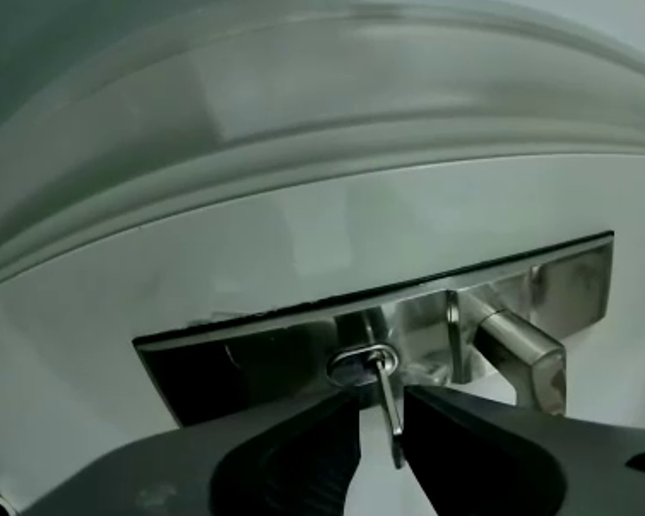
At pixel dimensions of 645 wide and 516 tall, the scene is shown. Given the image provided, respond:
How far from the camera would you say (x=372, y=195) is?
0.384 feet

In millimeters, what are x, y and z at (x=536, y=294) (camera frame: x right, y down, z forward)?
(122, 22, 117)

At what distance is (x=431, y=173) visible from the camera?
4.51 inches

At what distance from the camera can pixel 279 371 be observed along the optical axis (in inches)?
5.30

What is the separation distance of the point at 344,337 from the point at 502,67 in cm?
18.2

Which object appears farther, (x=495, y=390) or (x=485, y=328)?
(x=495, y=390)

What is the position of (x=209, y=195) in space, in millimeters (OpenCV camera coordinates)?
(-54, -29, 121)

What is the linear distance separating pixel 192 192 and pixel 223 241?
2.9cm

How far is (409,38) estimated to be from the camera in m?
0.108

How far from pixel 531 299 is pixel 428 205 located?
8.4 centimetres

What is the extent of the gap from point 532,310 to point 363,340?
10.3cm

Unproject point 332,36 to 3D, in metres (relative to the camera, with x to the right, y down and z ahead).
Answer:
(0.000, -0.113, 0.109)

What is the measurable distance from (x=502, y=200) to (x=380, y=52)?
4.03 inches

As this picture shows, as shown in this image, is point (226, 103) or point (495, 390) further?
point (495, 390)

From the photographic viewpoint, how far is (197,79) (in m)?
0.114

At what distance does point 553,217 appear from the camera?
0.379 feet

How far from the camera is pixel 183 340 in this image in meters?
0.122

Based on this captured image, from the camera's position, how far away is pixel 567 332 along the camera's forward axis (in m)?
0.124

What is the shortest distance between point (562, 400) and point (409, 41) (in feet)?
0.673

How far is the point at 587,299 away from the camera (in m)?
0.120
